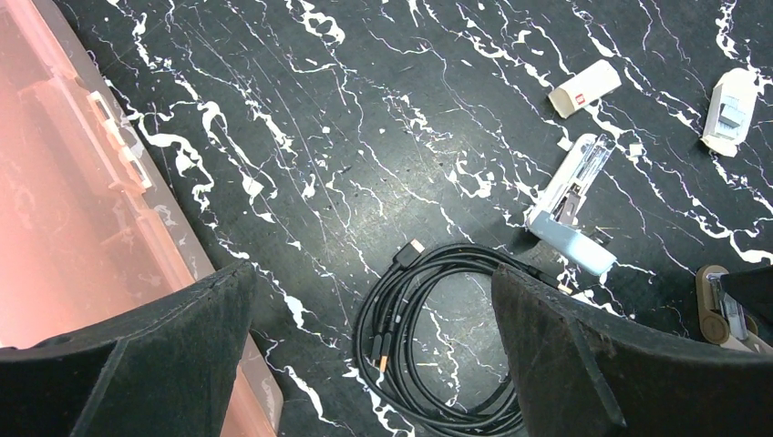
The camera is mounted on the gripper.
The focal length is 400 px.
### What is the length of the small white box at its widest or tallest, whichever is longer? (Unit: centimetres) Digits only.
6.1

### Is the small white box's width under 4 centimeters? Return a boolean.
True

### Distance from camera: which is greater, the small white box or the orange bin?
small white box

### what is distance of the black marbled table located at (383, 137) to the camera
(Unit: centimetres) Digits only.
34.8

